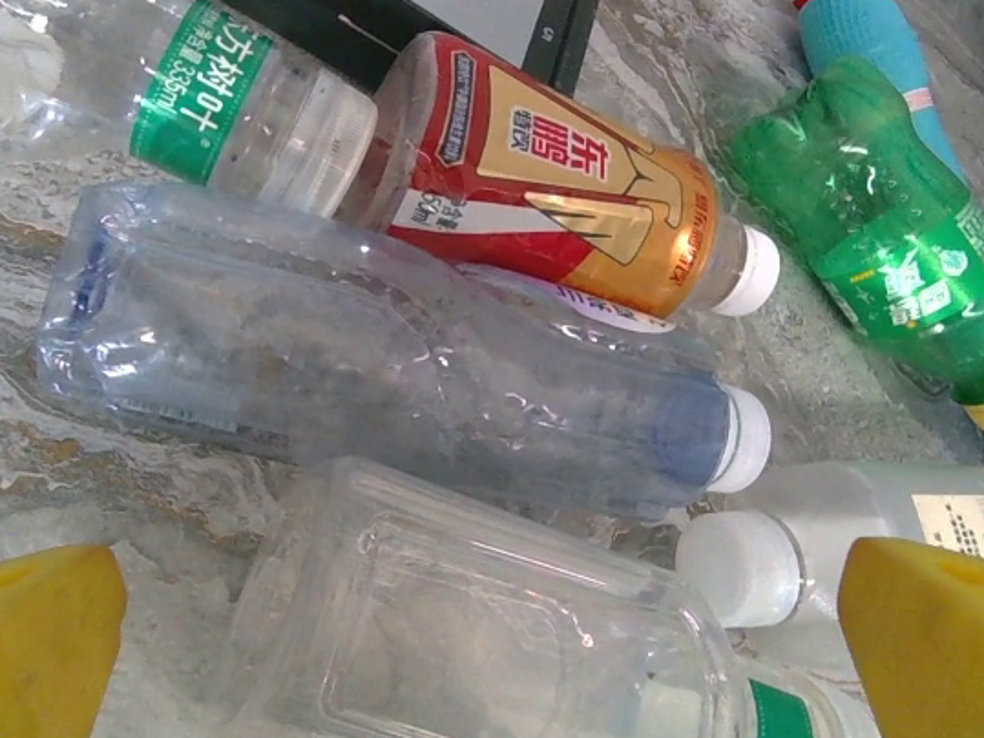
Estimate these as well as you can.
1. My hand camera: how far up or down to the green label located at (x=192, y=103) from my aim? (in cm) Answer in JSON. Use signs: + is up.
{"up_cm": 4.6}
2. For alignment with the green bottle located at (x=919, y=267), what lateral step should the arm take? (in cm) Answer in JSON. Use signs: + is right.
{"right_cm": 16.1}
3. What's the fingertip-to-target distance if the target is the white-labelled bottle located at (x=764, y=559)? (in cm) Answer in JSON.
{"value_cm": 12.5}
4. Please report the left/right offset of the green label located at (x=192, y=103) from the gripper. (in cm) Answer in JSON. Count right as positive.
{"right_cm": -6.2}
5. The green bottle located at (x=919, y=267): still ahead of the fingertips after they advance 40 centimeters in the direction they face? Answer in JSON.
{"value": false}
